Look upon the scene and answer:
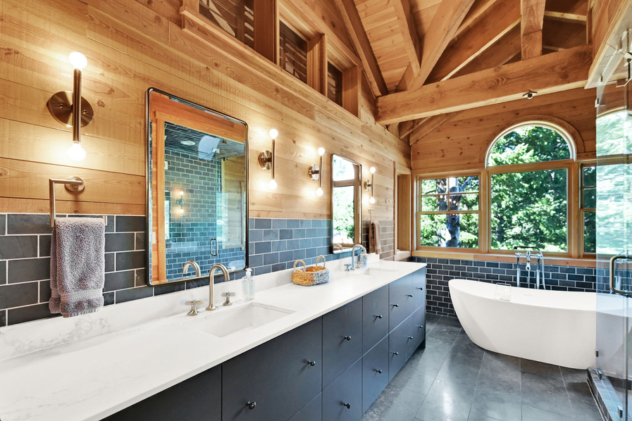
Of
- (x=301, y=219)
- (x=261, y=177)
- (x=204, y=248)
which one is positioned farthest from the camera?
(x=301, y=219)

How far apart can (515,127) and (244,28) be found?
12.0ft

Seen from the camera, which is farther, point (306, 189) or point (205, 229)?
point (306, 189)

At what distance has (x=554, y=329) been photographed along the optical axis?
2.68m

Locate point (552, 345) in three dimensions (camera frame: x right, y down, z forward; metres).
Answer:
(2.20, 1.26, 2.72)

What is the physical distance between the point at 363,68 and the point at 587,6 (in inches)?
87.3

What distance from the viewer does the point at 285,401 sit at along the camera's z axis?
4.25ft

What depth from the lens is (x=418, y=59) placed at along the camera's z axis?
3327 mm

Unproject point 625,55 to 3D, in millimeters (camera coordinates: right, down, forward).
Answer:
(1881, -942, 1834)

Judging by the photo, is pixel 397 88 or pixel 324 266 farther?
pixel 397 88

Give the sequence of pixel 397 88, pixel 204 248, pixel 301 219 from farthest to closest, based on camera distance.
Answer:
1. pixel 397 88
2. pixel 301 219
3. pixel 204 248

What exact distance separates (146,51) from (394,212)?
342 centimetres

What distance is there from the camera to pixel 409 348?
8.95 ft

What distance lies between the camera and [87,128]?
1.22 meters

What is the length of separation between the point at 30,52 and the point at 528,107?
15.6 feet

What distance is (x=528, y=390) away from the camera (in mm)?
2347

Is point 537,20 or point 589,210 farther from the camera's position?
point 589,210

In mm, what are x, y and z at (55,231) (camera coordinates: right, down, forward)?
(-917, 75, 1063)

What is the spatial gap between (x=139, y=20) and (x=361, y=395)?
7.97ft

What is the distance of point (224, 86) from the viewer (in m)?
1.81

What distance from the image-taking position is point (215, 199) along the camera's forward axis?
1729mm

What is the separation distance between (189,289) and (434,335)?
3.03 m

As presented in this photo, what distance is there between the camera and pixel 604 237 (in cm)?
211
